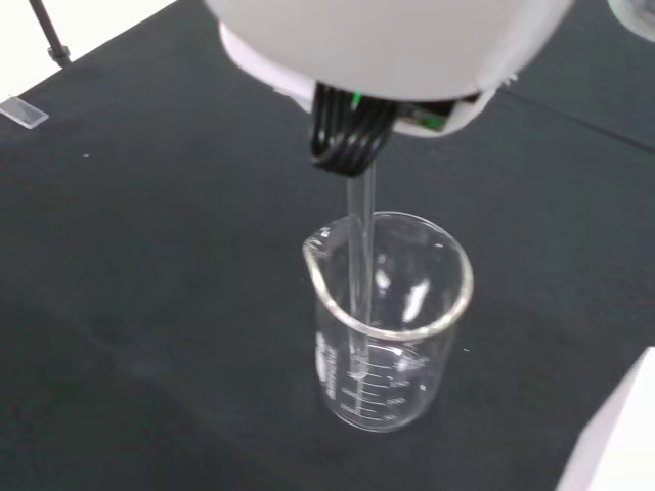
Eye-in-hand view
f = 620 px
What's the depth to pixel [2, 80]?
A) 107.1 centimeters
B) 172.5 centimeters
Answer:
A) 107.1 centimeters
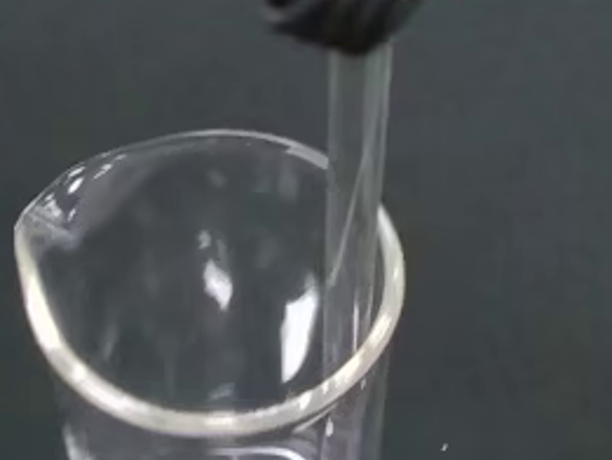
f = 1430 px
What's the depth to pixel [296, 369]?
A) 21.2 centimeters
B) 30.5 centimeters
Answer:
B) 30.5 centimeters
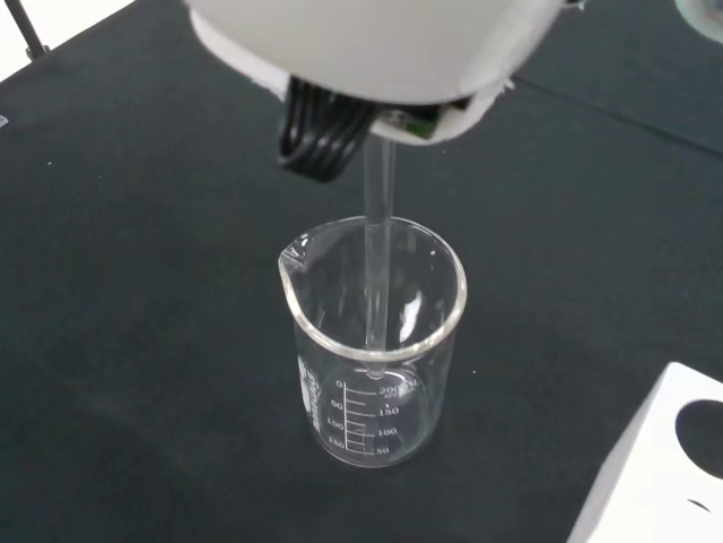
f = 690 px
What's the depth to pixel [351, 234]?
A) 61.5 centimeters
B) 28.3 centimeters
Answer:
B) 28.3 centimeters
